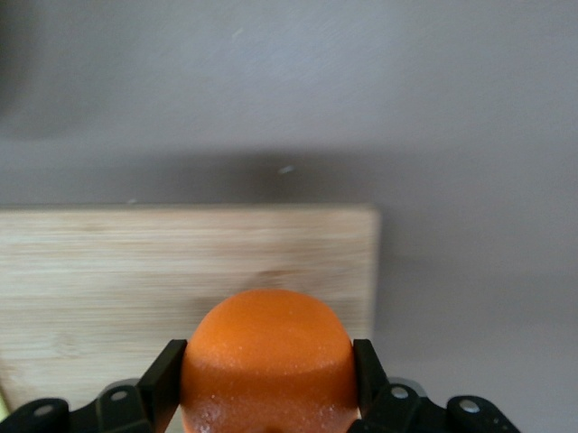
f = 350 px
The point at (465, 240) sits 0.209 m from the camera.
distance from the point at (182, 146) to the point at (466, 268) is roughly 0.182 m
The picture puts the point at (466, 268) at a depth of 0.214 m.
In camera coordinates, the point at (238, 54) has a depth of 0.175 m.
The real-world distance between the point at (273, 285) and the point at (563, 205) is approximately 0.177 m.
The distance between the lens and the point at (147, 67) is 0.175 m.
